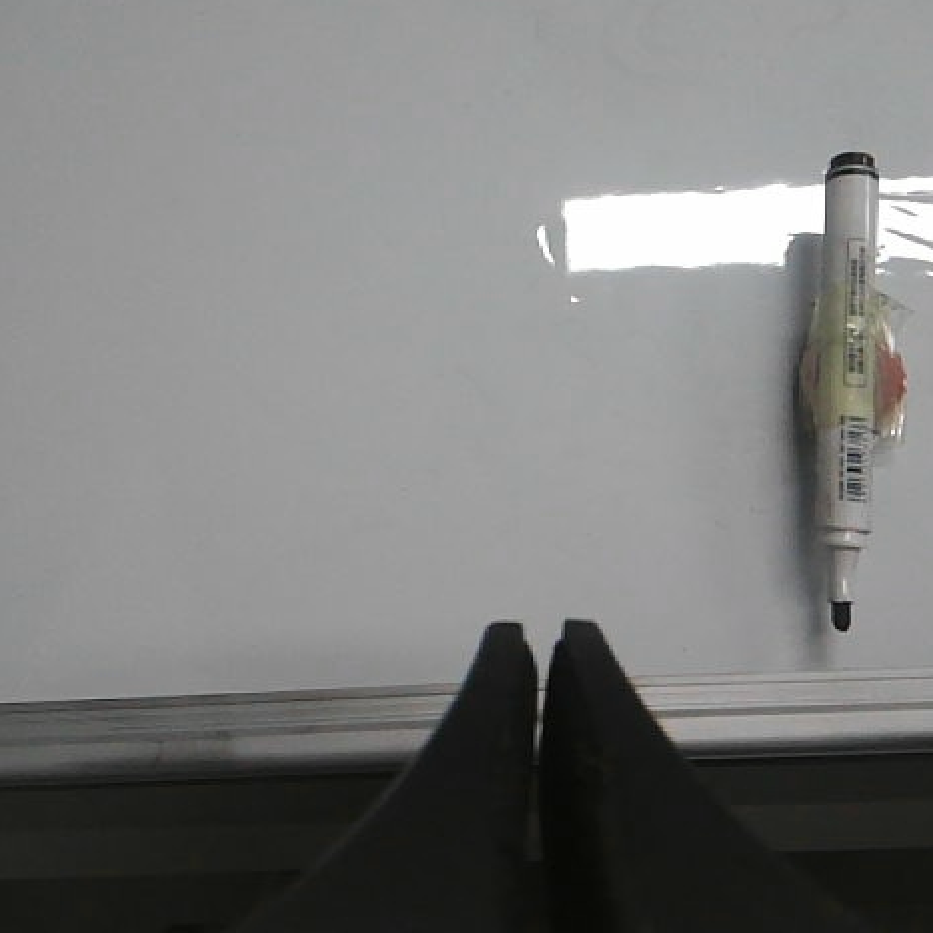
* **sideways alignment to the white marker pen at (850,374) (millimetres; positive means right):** 89
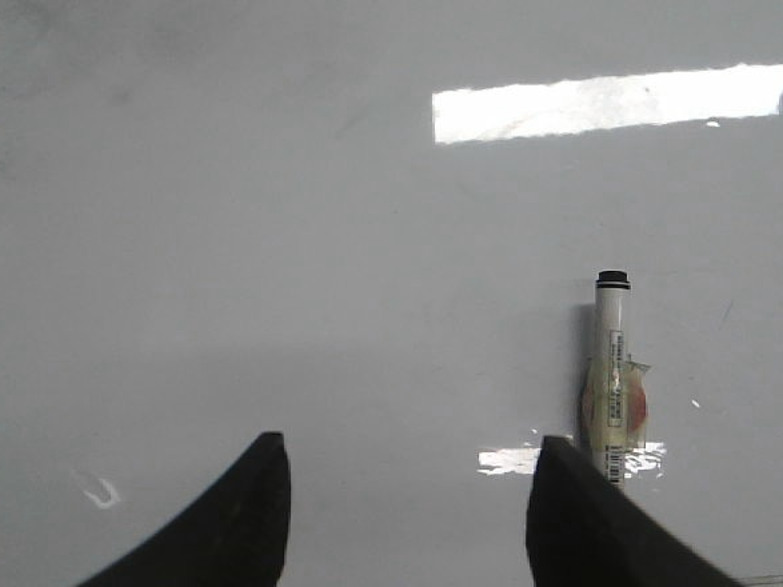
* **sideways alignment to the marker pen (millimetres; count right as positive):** 96
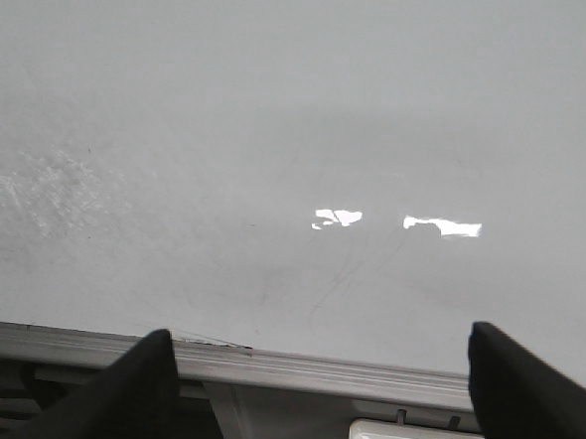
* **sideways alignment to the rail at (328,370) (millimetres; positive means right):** 4
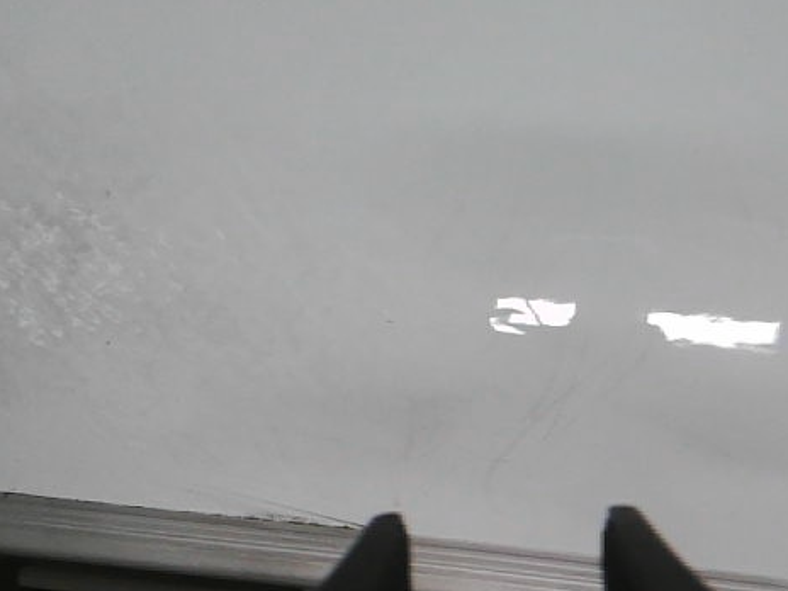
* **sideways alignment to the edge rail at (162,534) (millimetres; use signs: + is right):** -112
